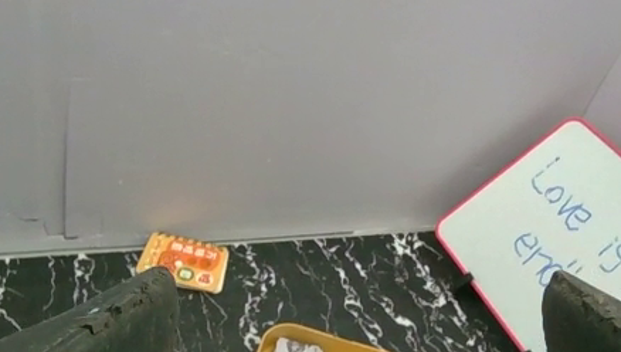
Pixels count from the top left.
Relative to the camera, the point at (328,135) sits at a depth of 86.7 centimeters.
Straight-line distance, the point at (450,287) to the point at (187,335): 40.8 centimeters.
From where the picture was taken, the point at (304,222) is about 95.5 centimeters away.
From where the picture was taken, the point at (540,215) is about 90.8 centimeters away.
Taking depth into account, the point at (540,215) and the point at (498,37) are 27.4 centimeters apart.
